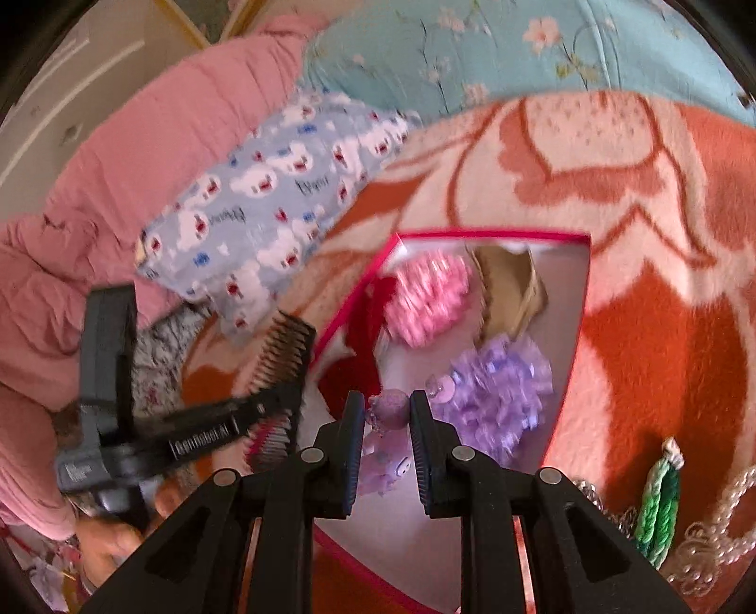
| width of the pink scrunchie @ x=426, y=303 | 0.059 metres. |
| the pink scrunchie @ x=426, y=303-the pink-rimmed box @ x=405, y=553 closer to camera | The pink-rimmed box. |
